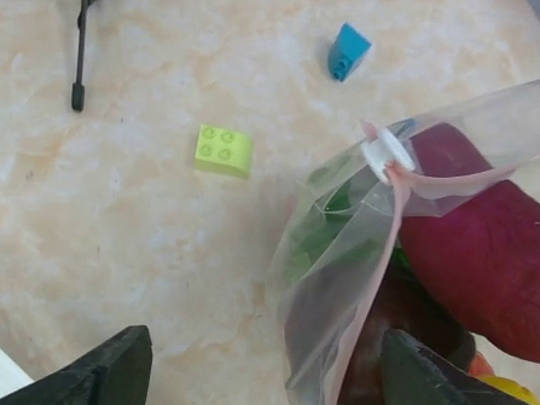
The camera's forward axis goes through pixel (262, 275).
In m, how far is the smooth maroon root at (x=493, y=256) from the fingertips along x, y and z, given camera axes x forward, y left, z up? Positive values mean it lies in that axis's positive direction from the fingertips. 0.030, -0.080, 0.026
